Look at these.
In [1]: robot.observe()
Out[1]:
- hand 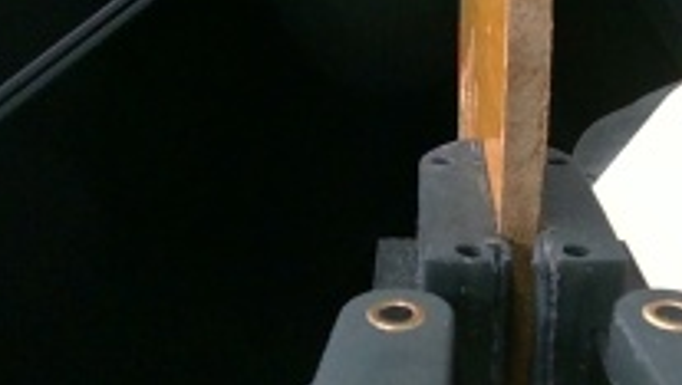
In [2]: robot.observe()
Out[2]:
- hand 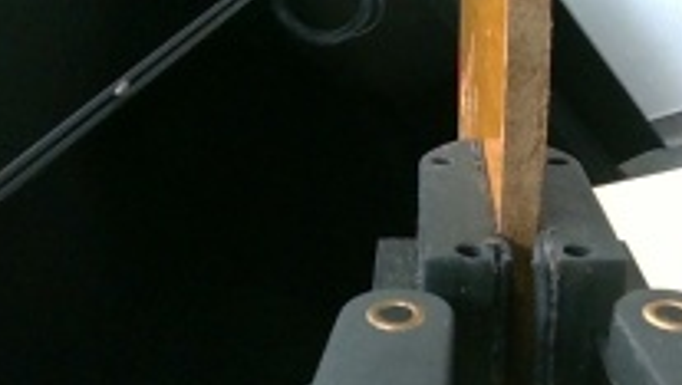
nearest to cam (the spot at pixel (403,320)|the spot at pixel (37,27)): The spot at pixel (403,320)
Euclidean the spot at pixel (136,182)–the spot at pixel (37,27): 0.32 meters
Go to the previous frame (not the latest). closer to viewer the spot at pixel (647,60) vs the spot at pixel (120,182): The spot at pixel (120,182)
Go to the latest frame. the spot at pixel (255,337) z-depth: 1.43 meters
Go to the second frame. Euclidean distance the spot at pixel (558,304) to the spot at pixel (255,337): 1.39 meters
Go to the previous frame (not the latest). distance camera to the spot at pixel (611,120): 1.69 meters
